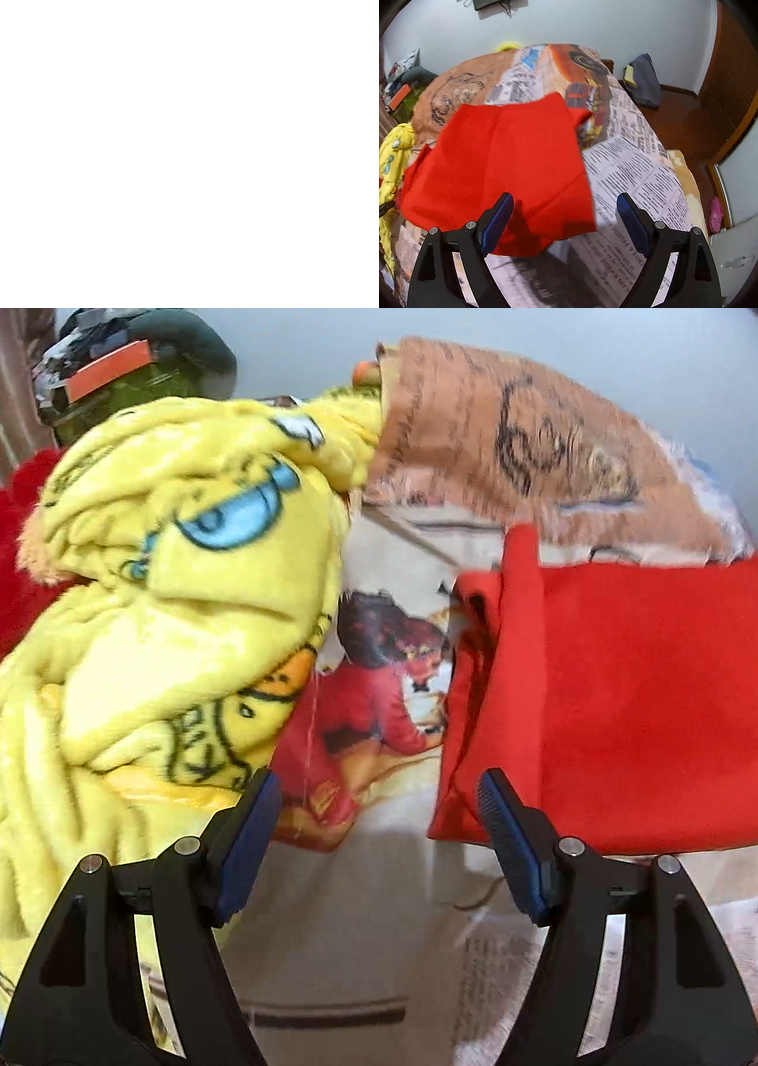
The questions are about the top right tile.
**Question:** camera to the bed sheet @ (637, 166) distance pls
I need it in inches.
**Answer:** 7.4 inches.

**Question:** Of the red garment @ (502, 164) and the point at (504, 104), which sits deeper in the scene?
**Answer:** The point at (504, 104).

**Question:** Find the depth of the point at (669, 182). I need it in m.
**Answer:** 0.164 metres.

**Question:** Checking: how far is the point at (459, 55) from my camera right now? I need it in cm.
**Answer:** 81.8 centimetres.

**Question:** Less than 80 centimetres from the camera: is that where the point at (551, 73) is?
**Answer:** Yes.

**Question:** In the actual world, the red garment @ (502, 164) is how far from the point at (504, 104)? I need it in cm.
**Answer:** 19.8 centimetres.

